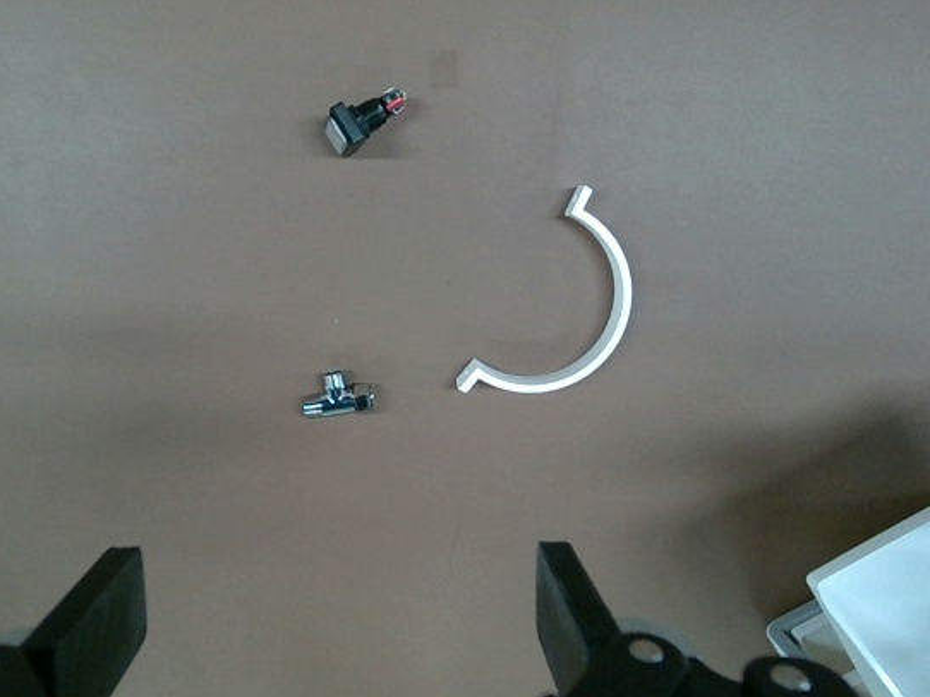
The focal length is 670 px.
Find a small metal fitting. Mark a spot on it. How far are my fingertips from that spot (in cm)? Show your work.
Where the fingertips would meet: pixel (344, 559), depth ≈ 16.4 cm
Small metal fitting: pixel (340, 399), depth ≈ 56.2 cm
Forward = object depth - fingertip depth = 56.2 - 16.4 = 39.8 cm
Right of the fingertips ≈ -2.8 cm
Down from the fingertips ≈ 1.5 cm
Straight-line distance = √(forward² + right² + down²) = √(39.8² + (-2.8)² + 1.5²) = 39.9 cm
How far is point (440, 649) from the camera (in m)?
0.61
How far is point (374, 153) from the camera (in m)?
0.55
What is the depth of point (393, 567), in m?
0.60
